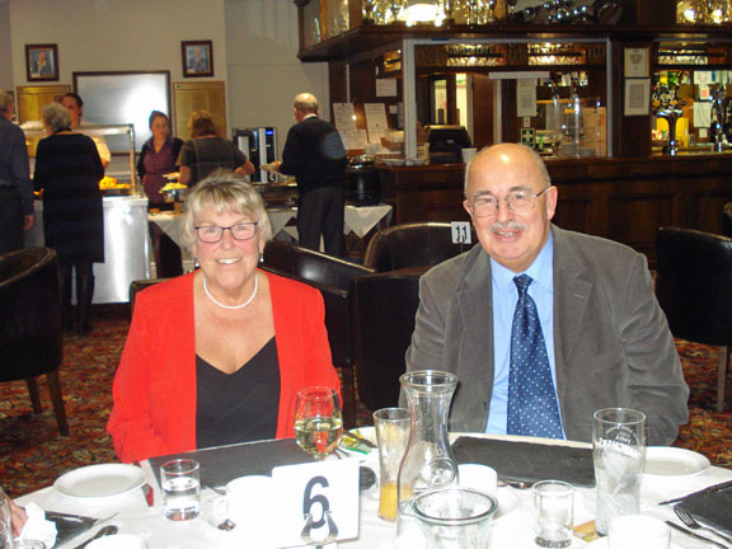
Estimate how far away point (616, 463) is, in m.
1.36
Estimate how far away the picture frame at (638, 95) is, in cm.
812.5
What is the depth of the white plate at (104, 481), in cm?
162.8
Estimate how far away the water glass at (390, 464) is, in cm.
139.7
